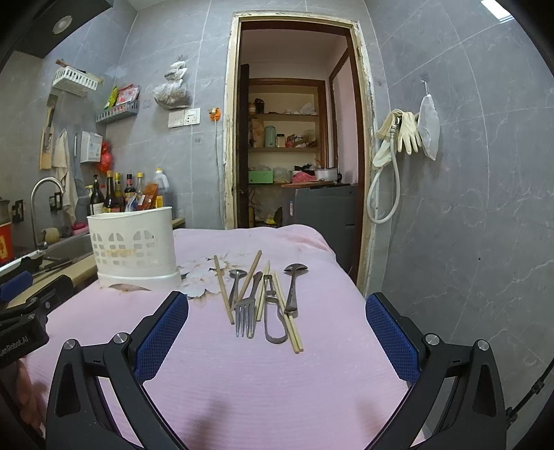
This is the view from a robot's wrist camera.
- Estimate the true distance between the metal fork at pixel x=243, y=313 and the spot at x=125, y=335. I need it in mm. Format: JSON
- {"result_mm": 200}
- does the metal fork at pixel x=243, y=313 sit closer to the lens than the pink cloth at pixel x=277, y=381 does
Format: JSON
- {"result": false}
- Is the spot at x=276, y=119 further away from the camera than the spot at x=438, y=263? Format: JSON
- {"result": true}
